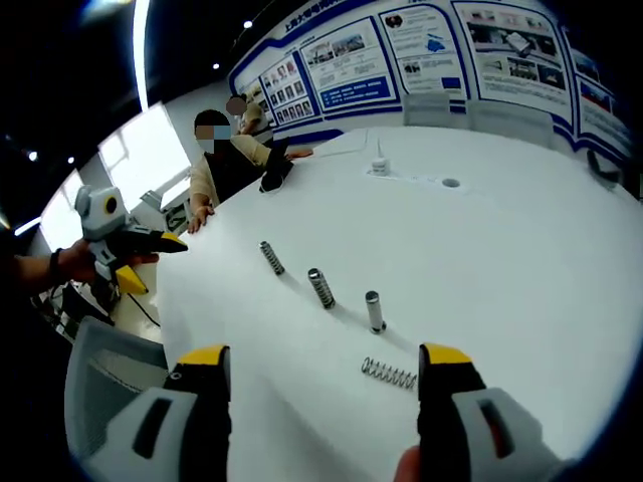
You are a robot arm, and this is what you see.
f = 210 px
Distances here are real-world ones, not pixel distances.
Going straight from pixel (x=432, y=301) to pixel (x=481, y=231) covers 5.8 inches.
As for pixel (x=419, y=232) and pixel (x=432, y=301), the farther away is pixel (x=419, y=232).
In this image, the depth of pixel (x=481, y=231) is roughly 9.8 inches.
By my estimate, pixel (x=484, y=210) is 11.0 inches from the camera.
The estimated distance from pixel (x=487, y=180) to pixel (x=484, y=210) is 5.2 inches.
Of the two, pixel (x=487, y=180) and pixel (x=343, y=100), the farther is pixel (x=343, y=100).
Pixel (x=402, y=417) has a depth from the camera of 5.0 inches.
